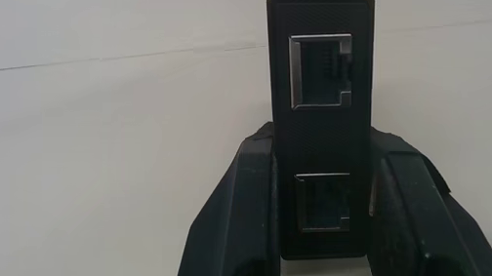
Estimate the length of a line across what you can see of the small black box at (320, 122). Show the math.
Real span ~ 2.0 cm
Opposite edges: (273, 122), (370, 122)
Span in the image = 370 - 273 = 97 px
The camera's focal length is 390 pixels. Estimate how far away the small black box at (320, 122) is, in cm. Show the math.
Distance from the camera = focal length * real span / span in the image = 390 * 2.0 / 97 = 8.0 cm
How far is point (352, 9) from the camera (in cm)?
7.6
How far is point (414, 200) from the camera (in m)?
0.064
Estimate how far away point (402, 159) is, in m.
0.074
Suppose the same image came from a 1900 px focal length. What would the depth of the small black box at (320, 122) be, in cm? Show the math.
Distance from the camera = focal length * real span / span in the image = 1900 * 2.0 / 97 = 39.2 cm
